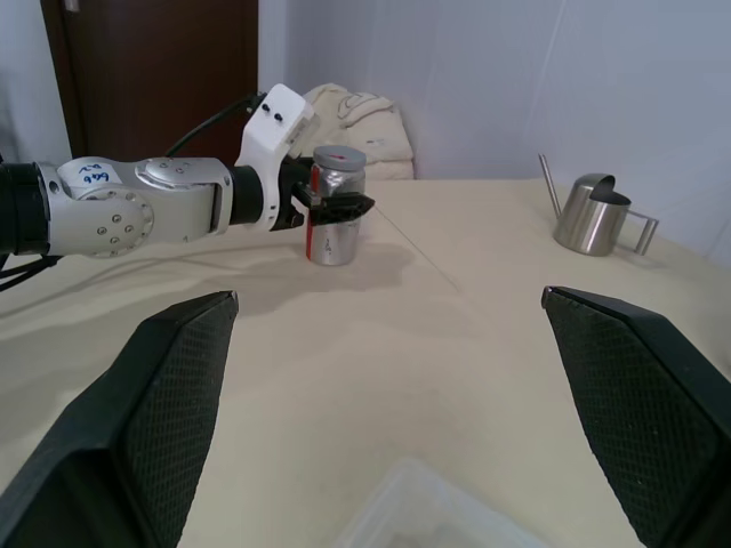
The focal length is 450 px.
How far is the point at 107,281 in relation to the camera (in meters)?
0.38

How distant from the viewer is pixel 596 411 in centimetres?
8.2

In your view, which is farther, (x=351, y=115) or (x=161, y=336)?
(x=351, y=115)

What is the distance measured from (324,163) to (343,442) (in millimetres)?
239

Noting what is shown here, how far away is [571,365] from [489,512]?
176mm

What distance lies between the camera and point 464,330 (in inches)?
15.05

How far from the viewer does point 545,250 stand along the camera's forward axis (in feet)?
1.83

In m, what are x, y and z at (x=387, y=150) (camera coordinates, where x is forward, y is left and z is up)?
(1.145, -0.068, 0.310)

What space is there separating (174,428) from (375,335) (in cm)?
29.7

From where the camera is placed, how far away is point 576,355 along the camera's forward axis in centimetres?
9.0

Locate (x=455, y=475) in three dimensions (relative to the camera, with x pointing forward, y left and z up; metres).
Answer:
(0.251, -0.053, -0.113)

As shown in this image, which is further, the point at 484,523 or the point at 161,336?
the point at 484,523

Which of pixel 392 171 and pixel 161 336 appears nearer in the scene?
pixel 161 336

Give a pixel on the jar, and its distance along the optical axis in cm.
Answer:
(334, 247), 43.7 cm

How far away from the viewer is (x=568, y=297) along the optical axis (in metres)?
0.10

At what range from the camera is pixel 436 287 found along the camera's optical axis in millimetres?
443

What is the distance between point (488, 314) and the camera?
410mm
